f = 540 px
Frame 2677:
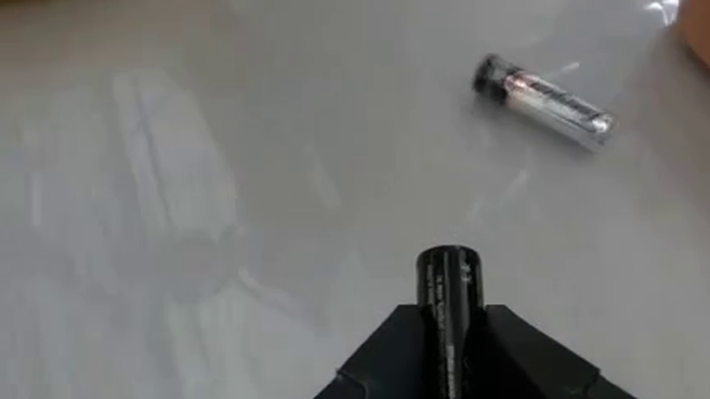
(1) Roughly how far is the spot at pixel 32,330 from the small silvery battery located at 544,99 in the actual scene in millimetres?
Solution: Roughly 183 millimeters in a straight line.
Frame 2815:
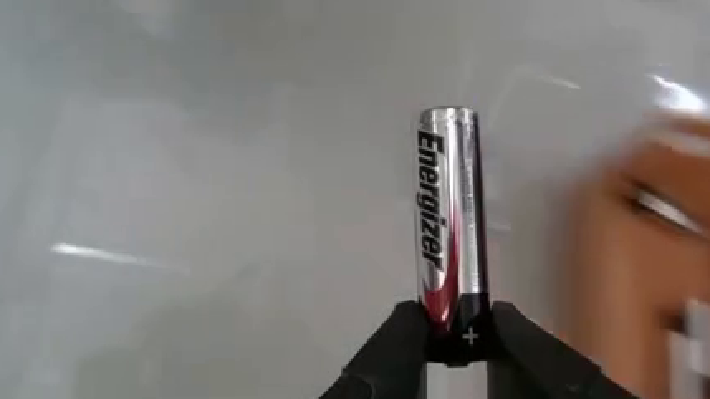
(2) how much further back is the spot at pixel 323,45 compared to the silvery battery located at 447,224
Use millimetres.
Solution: by 143 millimeters
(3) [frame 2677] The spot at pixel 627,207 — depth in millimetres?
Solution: About 168 millimeters.
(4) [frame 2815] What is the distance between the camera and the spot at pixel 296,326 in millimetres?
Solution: 211 millimeters from the camera.
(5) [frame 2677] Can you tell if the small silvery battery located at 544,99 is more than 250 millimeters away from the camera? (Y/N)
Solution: N.
